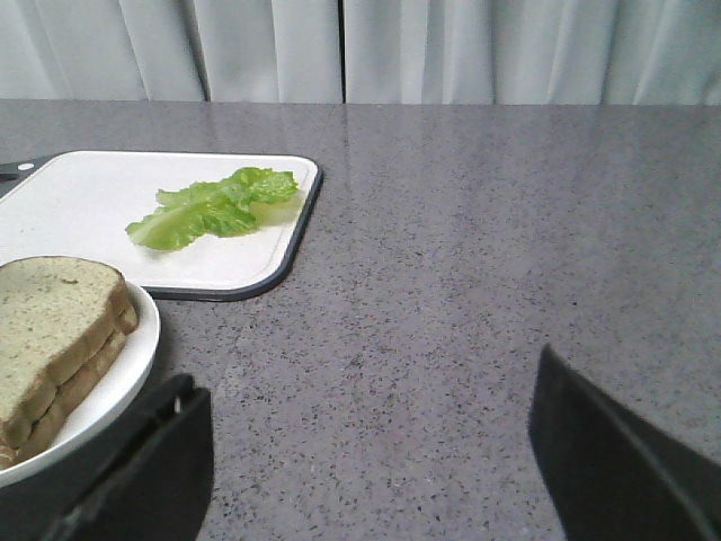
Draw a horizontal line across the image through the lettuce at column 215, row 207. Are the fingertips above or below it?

The fingertips appear below the lettuce at column 215, row 207 in the image.

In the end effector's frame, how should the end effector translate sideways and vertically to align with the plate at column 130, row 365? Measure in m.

Move the gripper 0.150 metres to the left and 0.119 metres down.

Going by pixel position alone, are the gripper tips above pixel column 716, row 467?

Yes.

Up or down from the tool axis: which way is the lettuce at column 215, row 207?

Go down.

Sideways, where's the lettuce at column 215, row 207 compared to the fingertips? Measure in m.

Roughly 0.131 metres to the left.

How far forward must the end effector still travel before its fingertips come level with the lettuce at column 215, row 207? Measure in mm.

Roughly 376 millimetres ahead of the tips.

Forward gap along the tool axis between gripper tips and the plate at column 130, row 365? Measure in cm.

Estimated 21.1 centimetres.

